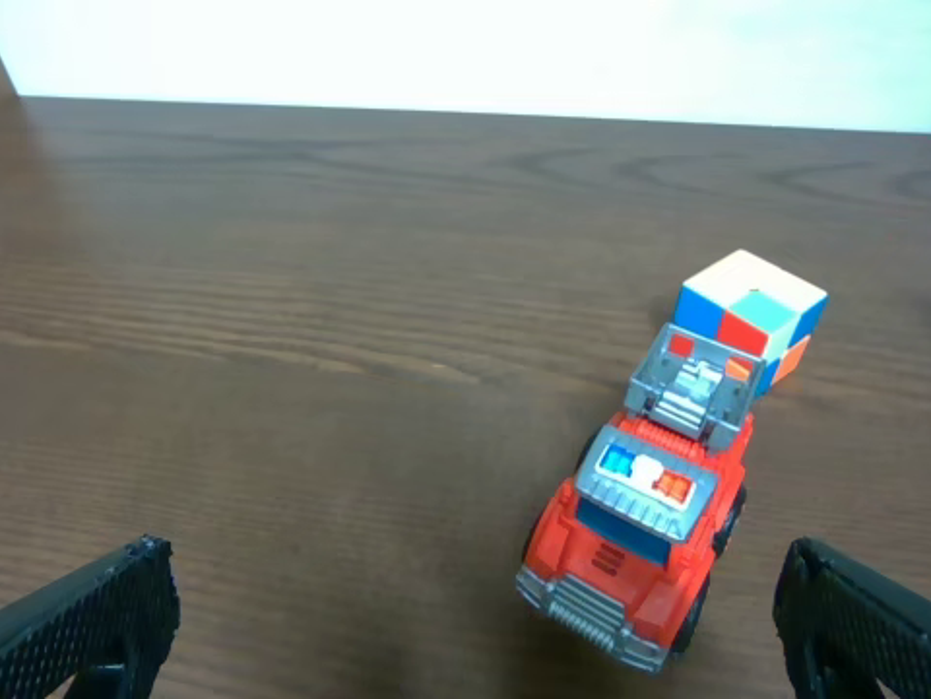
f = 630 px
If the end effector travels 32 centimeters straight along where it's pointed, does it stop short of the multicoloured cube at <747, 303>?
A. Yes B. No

B

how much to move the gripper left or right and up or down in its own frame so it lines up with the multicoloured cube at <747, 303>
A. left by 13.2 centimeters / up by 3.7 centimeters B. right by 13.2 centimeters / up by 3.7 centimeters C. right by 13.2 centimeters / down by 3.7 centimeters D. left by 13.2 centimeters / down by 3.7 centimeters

C

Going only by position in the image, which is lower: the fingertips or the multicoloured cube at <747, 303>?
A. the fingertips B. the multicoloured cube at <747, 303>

A

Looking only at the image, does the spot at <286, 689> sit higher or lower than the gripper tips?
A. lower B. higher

A

